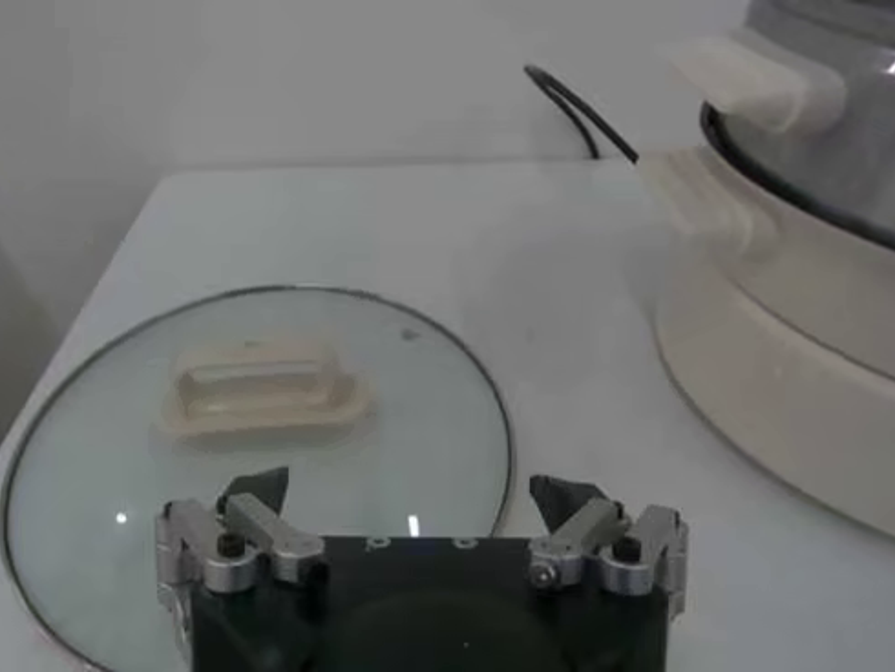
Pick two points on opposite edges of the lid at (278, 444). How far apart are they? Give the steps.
True size ≈ 27.7 cm
Edges: (5, 564), (474, 359)
Apparent size = √((474 - 5)² + (564 - 359)²) = 512 px
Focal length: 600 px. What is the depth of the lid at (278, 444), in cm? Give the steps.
Depth = focal length × true size / apparent size = 600 × 27.7 / 512 = 32.5 cm
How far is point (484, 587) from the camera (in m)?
0.142
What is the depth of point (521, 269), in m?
0.476
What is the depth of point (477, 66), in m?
0.561
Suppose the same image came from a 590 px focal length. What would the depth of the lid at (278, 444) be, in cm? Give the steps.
Depth = focal length × true size / apparent size = 590 × 27.7 / 512 = 31.9 cm
